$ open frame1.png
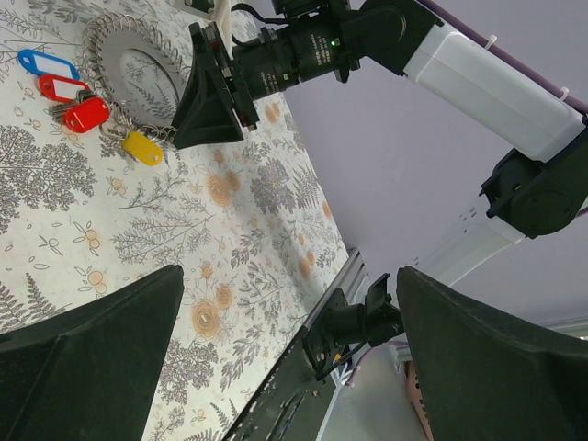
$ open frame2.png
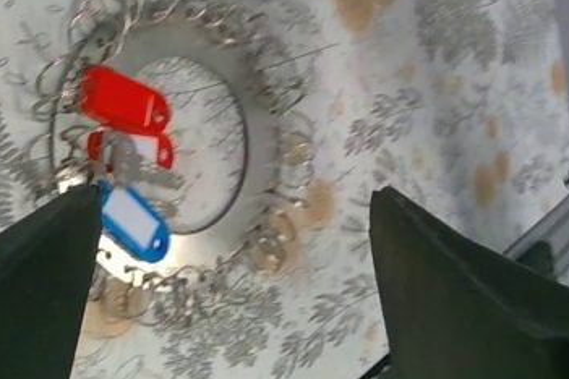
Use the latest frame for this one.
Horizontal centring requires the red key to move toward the right.
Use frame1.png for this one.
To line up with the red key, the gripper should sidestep left.
